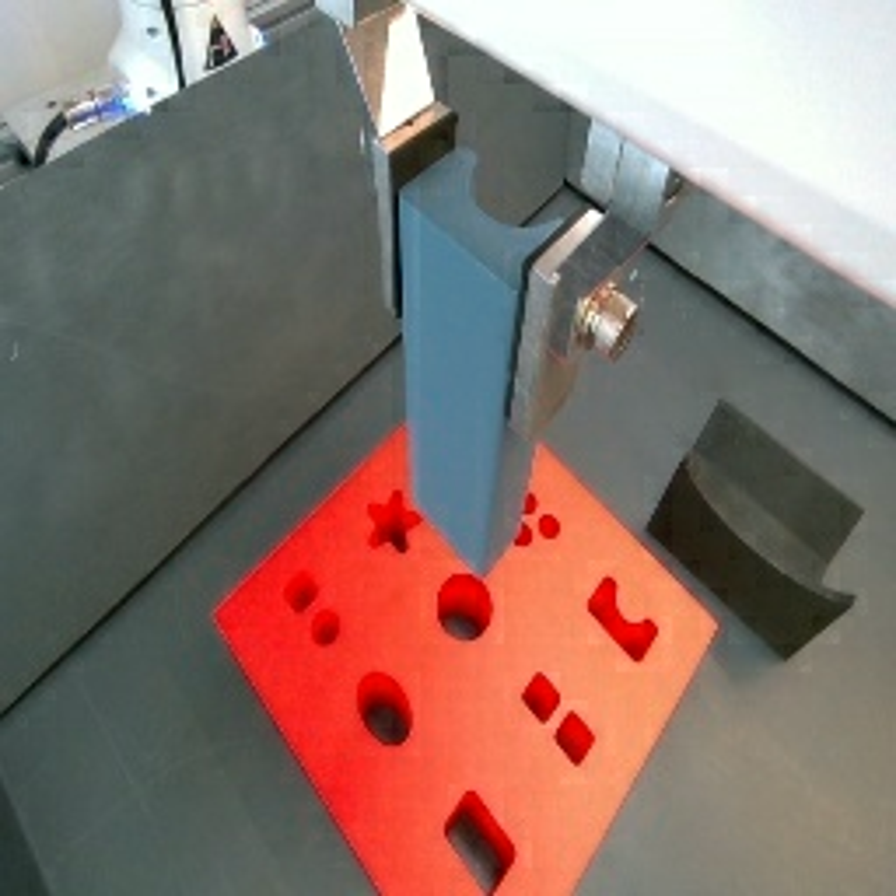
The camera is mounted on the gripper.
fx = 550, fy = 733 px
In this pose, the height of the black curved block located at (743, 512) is 0.063 m.
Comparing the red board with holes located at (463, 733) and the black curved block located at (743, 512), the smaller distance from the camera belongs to the red board with holes.
